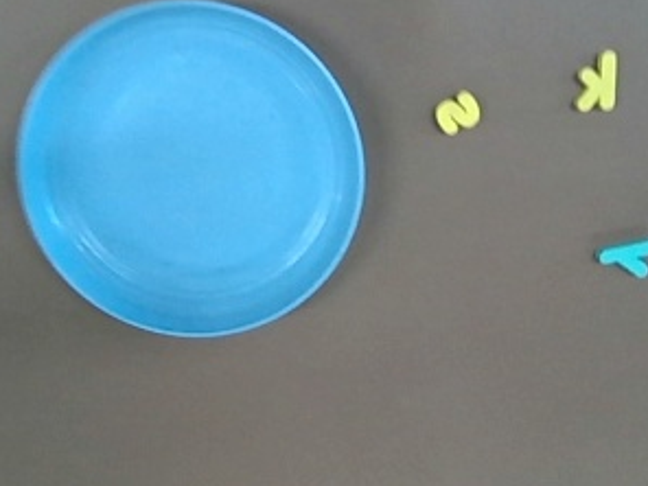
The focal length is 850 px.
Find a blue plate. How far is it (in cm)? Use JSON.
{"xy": [189, 169], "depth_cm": 50.4}
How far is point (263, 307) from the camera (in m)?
0.513
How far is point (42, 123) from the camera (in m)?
0.484
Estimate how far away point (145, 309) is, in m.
0.516
